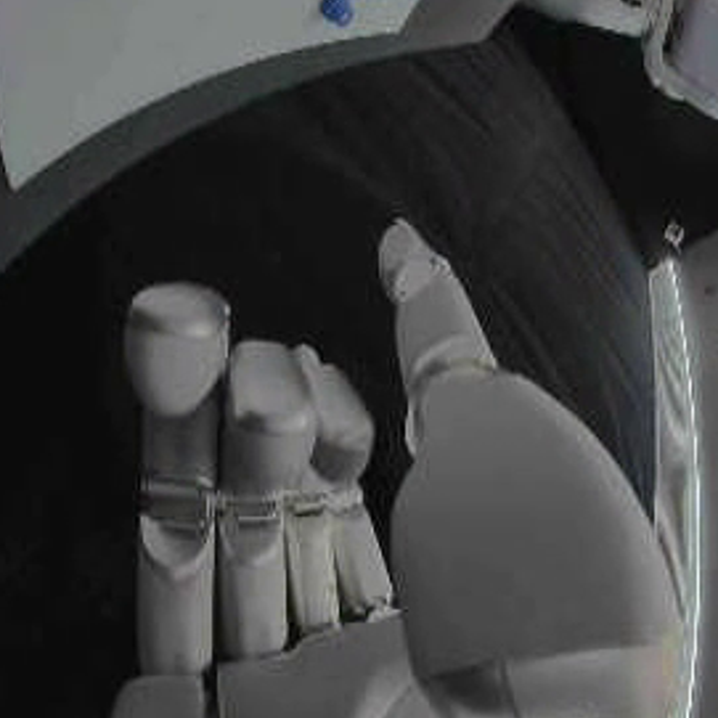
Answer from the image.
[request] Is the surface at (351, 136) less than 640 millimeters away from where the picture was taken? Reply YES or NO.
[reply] NO
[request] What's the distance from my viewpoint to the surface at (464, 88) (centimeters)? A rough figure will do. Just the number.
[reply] 129
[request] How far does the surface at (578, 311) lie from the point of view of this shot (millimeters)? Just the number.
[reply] 1277
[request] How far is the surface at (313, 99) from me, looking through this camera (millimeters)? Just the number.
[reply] 810
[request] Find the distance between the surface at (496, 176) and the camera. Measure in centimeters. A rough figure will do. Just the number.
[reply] 120
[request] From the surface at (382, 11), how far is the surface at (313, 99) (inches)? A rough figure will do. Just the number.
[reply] 23
